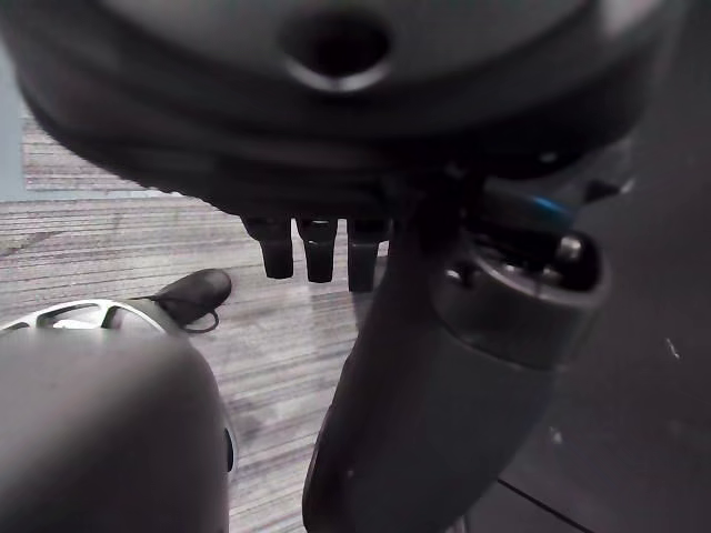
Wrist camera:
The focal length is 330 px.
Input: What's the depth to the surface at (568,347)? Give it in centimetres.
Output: The depth is 5.2 centimetres.
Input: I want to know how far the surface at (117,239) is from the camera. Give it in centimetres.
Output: It's about 53.2 centimetres away.
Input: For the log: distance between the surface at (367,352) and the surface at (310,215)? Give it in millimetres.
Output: Looks like 32 millimetres.
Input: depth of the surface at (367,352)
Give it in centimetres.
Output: 7.4 centimetres from the camera.
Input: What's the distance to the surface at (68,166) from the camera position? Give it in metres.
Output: The depth is 0.515 metres.
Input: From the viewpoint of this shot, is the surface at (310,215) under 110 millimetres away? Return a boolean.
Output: true
